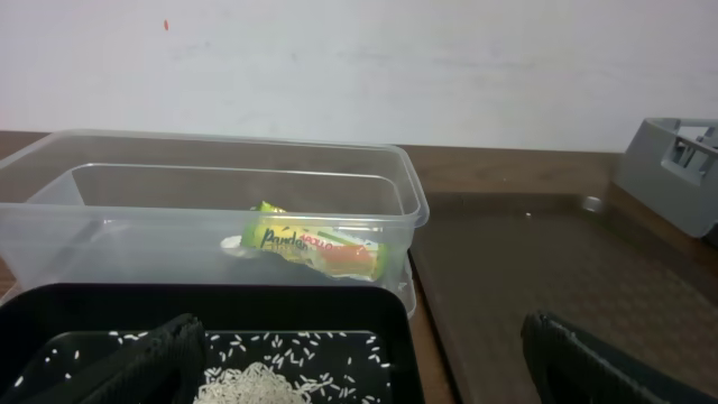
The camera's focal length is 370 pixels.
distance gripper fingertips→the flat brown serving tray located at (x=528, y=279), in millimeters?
About 309 millimeters.
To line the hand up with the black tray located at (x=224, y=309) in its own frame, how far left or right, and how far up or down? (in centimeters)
10.1 centimeters to the left and 11.7 centimeters down.
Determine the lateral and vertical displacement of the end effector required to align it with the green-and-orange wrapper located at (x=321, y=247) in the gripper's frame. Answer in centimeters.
2.9 centimeters to the left and 7.3 centimeters down.
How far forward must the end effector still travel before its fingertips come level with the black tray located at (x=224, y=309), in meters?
About 0.136 meters.
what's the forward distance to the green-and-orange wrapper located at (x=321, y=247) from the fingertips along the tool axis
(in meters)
About 0.152 meters.
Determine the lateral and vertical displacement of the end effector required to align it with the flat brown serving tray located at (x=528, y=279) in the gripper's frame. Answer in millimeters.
163 millimeters to the right and 151 millimeters down.
